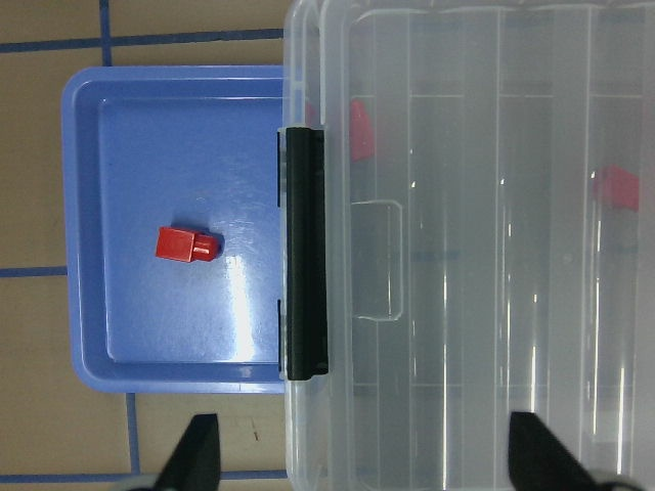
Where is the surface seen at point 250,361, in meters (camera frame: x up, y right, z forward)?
(-0.126, -0.088, 0.511)

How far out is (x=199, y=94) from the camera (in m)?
0.487

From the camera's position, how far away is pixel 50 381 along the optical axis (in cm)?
51.9

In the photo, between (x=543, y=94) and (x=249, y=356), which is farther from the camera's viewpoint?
(x=249, y=356)

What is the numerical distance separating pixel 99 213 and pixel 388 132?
1.095ft

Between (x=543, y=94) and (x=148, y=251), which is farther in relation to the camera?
(x=148, y=251)

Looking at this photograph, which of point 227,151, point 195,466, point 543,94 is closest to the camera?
point 195,466

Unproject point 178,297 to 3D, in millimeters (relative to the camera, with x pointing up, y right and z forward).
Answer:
(-56, -164, 507)

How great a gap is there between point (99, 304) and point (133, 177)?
0.140 metres

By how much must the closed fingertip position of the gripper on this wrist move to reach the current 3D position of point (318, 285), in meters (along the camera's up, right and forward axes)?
(0.030, -0.021, 0.173)

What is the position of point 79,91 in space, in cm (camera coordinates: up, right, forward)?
(15.4, -25.3, 47.4)

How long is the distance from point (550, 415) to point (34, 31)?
0.602 metres

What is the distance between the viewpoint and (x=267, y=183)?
497 mm

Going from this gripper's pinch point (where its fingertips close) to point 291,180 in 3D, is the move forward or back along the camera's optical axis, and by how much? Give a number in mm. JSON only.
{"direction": "forward", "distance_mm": 165}

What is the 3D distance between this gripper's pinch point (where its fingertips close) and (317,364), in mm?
181

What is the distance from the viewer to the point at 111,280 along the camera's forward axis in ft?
1.666

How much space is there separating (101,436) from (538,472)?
1.726 feet

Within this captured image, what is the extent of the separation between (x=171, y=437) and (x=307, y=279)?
1.018ft

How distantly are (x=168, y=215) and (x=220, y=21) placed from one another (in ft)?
0.682

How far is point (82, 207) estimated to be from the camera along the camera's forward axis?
48.4 cm

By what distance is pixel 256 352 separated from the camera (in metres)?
0.510

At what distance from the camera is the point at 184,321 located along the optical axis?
0.509m

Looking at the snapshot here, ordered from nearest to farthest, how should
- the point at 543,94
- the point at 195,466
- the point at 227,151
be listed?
the point at 195,466
the point at 543,94
the point at 227,151

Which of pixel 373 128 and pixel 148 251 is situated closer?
pixel 373 128

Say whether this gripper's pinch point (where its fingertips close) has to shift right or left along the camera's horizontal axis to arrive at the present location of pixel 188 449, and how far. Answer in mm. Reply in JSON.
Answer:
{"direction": "left", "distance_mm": 49}

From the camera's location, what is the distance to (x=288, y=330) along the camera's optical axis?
13.25 inches

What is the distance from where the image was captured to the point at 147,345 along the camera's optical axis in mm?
512
